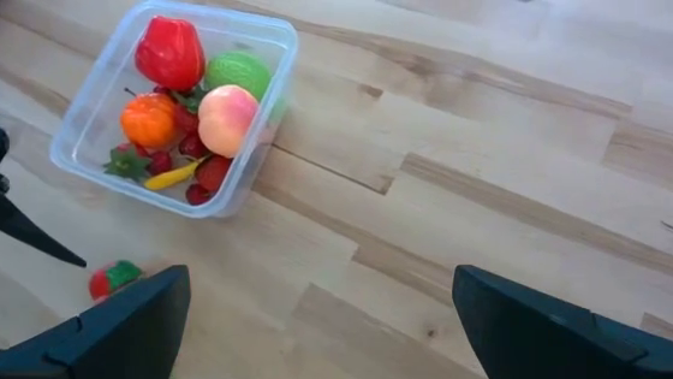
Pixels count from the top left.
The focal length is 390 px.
For the tupperware to get to the green ball at x=240, y=72, it must be dragged across the image to the right.
Relative to the peach ball at x=227, y=118, the tupperware is on the left in the image.
Along the image's vertical axis, the tupperware is displaced from the green ball at x=240, y=72 in this direction: down.
To get to the spot where the orange ball at x=149, y=120 is, the green ball at x=240, y=72 should go, by the camera's axes, 80 millimeters left, 37 millimeters down and 11 millimeters forward.
